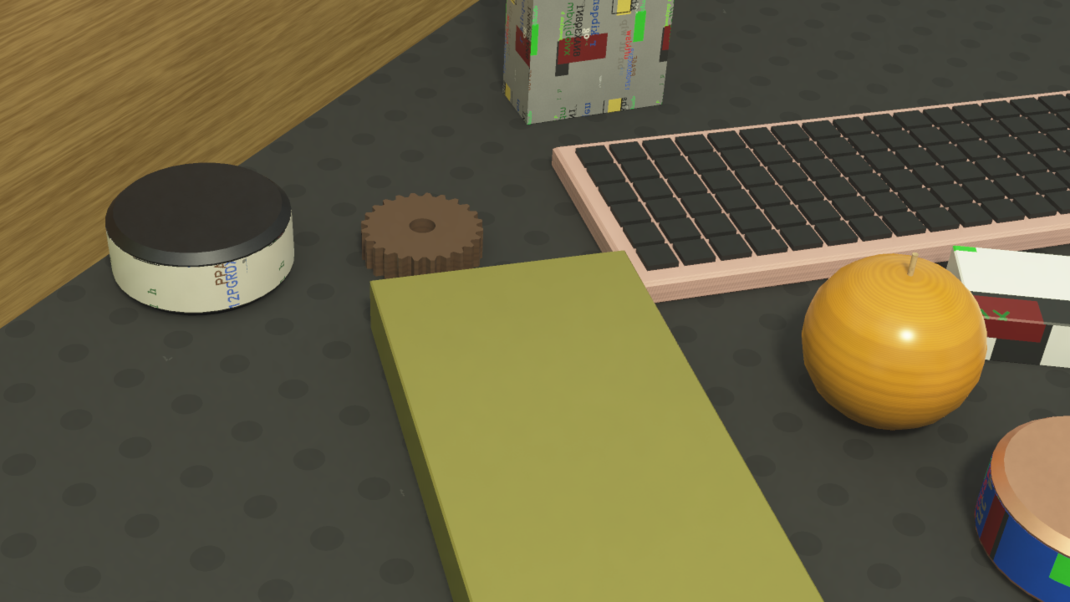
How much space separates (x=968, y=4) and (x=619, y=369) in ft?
1.685

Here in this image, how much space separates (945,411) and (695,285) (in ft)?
0.456

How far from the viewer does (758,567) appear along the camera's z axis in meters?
0.504

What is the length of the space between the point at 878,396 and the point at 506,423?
0.152 metres

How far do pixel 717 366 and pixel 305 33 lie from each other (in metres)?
0.673

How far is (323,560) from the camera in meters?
0.533

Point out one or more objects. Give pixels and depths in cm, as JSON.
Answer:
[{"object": "can", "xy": [200, 238], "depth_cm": 63.7}]

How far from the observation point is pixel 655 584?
1.624 feet

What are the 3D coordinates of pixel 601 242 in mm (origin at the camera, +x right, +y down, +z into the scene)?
(33, -29, 701)

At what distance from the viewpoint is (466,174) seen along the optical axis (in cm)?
75.9

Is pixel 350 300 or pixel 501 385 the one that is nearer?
pixel 501 385

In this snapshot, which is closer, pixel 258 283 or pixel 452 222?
pixel 258 283

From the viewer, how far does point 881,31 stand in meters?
0.926

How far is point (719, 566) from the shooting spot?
50.4 cm

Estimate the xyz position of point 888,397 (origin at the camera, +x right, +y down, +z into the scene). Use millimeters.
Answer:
(143, 39, 572)

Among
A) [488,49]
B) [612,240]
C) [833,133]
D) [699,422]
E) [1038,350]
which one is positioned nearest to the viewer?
[699,422]

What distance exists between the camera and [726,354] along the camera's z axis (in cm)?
64.5

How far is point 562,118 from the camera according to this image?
2.656 feet
